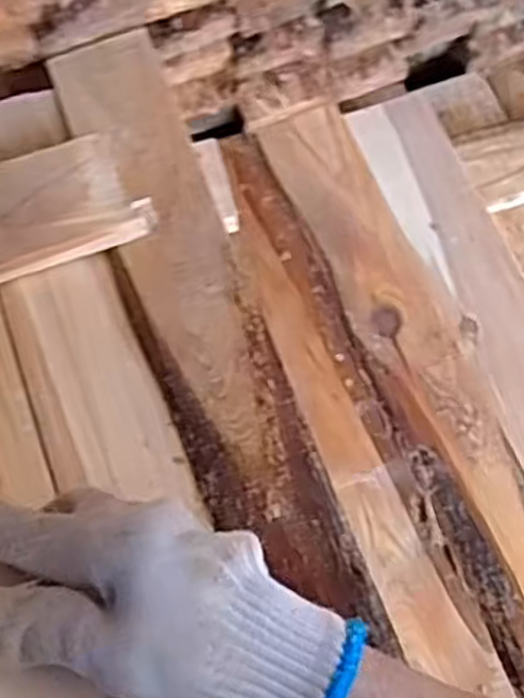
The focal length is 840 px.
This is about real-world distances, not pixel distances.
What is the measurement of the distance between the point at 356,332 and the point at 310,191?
127mm

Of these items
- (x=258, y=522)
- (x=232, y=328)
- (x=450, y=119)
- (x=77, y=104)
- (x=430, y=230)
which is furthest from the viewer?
(x=450, y=119)

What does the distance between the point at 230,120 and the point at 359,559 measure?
0.405 m

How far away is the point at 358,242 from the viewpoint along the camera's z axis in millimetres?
659

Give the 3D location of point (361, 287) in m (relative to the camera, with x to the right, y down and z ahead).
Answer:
(0.077, -0.046, 0.645)

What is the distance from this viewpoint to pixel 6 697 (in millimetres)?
313

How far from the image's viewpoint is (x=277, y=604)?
11.76 inches

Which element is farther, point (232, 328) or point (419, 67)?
point (419, 67)

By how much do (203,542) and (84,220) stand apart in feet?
0.937

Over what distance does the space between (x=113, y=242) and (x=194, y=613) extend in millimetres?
300

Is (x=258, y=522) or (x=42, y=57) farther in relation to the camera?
(x=42, y=57)

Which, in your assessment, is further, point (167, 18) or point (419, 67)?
point (419, 67)

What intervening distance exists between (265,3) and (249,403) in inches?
13.13

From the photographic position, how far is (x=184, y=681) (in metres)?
0.281

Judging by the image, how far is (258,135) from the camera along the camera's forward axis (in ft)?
2.327

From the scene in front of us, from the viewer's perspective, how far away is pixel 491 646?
1.745 feet

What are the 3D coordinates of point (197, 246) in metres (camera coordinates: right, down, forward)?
(-0.039, -0.062, 0.534)

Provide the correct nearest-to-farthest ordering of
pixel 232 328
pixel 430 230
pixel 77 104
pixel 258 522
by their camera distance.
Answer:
pixel 258 522
pixel 232 328
pixel 77 104
pixel 430 230

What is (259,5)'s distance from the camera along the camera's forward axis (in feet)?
2.148

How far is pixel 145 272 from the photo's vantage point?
0.532m

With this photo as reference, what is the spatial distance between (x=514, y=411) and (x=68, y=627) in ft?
1.296

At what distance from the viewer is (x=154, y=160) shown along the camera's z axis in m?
0.568

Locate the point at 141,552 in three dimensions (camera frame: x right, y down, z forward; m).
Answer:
(-0.042, 0.071, 0.292)
